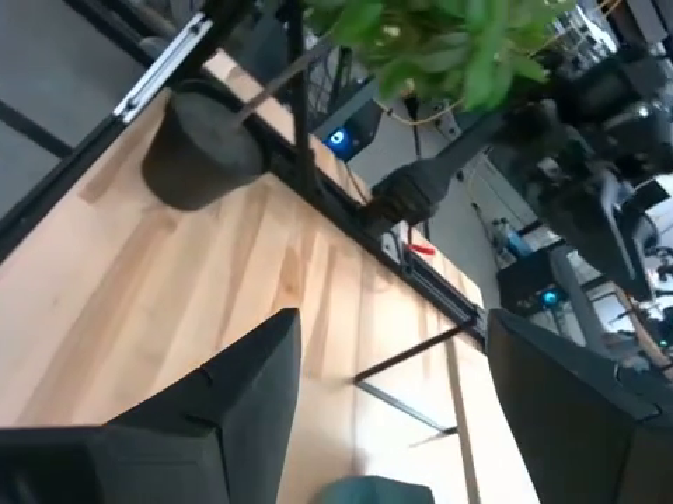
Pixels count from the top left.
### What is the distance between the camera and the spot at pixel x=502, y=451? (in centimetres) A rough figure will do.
Close to 44 centimetres.

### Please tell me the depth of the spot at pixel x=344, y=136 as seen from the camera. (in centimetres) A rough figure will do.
It's roughly 207 centimetres from the lens.

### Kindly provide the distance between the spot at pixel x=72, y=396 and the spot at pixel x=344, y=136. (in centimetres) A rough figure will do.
~186 centimetres

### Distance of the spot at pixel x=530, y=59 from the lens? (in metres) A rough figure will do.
The spot at pixel x=530, y=59 sits about 0.34 metres away.

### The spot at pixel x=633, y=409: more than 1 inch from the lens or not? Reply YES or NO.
YES

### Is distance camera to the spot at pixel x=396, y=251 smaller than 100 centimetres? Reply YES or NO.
YES

